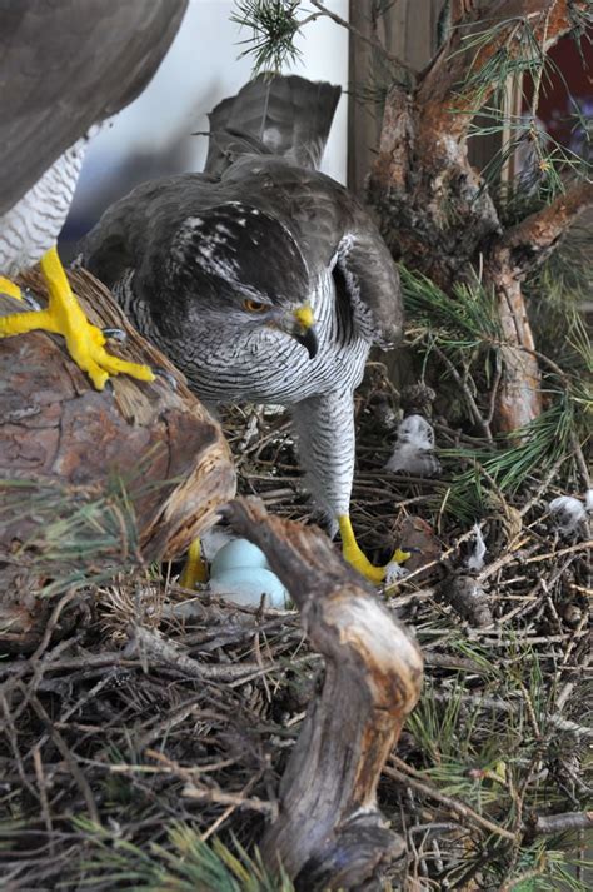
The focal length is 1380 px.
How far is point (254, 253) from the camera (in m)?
0.968
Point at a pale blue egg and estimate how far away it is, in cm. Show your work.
Pixel: (250, 587)
Endpoints: (210, 578), (288, 594)
Apparent size = √((288 - 210)² + (594 - 578)²) = 80 px
Actual size ≈ 5.8 cm
Distance from the camera = focal length · actual size / apparent size = 1380 · 5.8 / 80 = 100.0 cm
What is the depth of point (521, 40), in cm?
104.7
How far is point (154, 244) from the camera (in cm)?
102.6
